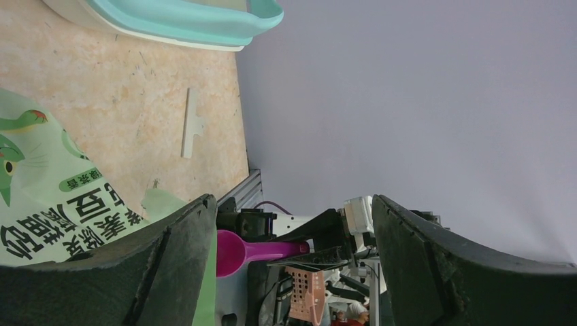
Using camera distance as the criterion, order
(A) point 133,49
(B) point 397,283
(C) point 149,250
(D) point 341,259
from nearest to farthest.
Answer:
(C) point 149,250 → (B) point 397,283 → (D) point 341,259 → (A) point 133,49

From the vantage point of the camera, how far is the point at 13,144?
0.230m

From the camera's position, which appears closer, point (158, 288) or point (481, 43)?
point (158, 288)

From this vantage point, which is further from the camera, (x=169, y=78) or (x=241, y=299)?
(x=241, y=299)

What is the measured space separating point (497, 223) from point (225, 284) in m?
0.795

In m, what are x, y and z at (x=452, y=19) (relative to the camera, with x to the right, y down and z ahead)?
(0.404, -0.366, 0.739)

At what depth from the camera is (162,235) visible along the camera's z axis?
91 millimetres

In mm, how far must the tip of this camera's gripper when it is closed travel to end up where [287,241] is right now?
294

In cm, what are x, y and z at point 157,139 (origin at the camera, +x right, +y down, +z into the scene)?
(-24.8, -4.3, 53.4)

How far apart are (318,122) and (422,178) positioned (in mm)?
354

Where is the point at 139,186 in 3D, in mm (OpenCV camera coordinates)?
(-259, 39, 490)

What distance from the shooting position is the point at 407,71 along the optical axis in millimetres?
799

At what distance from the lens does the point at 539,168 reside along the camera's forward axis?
30.99 inches

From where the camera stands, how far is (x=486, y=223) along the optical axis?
864mm

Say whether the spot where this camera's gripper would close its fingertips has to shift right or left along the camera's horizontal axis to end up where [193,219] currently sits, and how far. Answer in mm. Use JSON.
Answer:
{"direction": "left", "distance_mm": 39}

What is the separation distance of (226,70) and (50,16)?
1.504ft

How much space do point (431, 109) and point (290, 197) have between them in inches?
20.01

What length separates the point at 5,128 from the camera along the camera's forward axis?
0.230 metres

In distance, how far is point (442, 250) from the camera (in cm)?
7.9

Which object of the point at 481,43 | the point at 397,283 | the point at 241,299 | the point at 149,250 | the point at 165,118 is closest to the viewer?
the point at 149,250

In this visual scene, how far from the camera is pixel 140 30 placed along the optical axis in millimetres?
357

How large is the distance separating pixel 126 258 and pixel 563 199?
1.066m

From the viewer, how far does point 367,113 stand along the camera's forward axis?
0.856 metres

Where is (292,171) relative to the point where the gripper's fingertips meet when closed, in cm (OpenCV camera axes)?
(-0.1, 0.9, 82.1)

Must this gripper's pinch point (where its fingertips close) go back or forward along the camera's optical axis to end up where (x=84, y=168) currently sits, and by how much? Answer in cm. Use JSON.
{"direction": "forward", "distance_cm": 10.1}

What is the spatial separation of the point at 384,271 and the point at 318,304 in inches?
42.34
